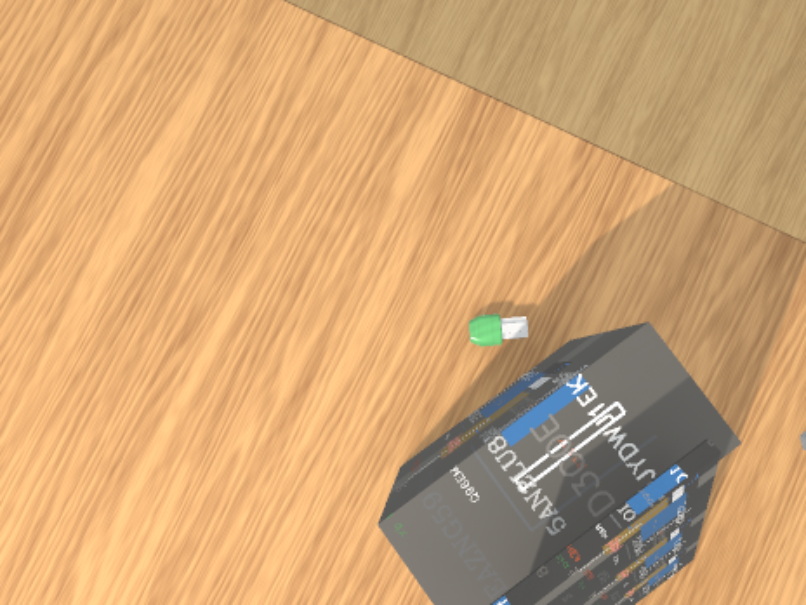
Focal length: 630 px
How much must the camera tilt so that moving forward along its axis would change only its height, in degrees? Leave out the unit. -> 7
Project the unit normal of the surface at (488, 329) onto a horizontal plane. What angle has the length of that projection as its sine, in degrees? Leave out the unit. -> 1
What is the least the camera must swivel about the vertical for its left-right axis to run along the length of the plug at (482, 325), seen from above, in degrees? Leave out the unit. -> 5
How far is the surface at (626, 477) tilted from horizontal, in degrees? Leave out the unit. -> 0
